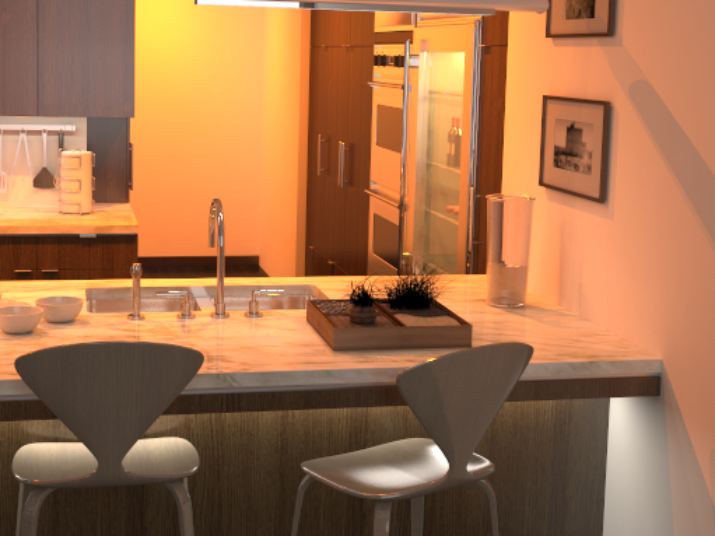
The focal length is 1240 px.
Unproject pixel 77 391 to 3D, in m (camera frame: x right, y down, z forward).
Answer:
(-0.63, 0.28, 2.82)

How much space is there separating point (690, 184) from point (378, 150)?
3334 millimetres

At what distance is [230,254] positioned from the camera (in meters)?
9.95

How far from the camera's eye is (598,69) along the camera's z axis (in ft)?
12.1

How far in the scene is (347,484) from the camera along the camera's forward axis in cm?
300

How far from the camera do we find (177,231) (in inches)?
386

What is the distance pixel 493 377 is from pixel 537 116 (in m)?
1.50

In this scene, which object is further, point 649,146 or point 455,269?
point 455,269

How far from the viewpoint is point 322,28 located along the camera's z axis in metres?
7.78

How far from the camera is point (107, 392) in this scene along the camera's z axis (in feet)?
9.28

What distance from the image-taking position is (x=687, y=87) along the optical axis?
10.4 ft

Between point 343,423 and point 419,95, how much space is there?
248cm

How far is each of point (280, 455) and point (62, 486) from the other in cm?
71

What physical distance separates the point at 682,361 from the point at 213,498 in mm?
1309

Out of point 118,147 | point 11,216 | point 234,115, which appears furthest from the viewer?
point 234,115

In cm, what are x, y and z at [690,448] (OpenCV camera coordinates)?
(85, 46, 319)

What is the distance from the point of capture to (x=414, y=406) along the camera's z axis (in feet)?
9.27

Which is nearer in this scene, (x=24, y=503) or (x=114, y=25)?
(x=24, y=503)

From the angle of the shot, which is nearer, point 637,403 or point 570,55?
point 637,403

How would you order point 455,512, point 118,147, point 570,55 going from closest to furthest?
point 455,512 < point 570,55 < point 118,147

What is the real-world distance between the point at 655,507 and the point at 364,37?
3889mm

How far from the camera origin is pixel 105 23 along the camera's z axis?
572 centimetres

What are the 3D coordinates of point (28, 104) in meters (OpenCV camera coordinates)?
(-1.52, -0.76, 5.71)
